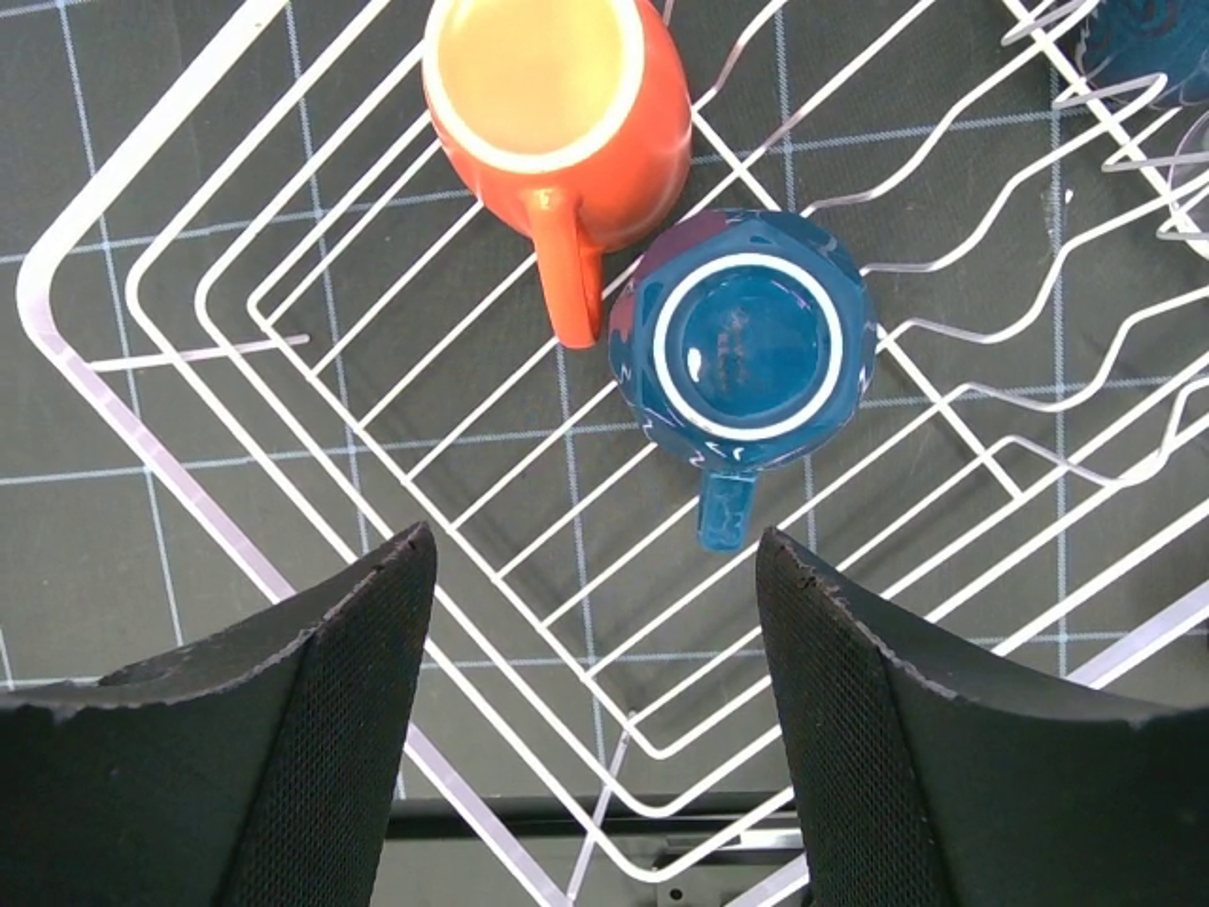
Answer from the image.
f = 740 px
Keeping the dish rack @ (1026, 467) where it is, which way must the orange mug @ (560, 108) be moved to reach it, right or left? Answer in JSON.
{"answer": "right"}
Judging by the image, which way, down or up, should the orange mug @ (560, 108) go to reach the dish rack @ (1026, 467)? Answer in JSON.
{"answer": "down"}
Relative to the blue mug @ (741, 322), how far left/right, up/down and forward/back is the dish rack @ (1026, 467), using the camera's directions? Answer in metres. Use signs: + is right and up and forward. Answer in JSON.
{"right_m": 0.143, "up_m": -0.039, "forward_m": 0.123}
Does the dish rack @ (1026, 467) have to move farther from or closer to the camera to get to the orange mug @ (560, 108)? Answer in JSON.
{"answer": "closer"}
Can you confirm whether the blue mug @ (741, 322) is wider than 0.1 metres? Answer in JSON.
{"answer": false}
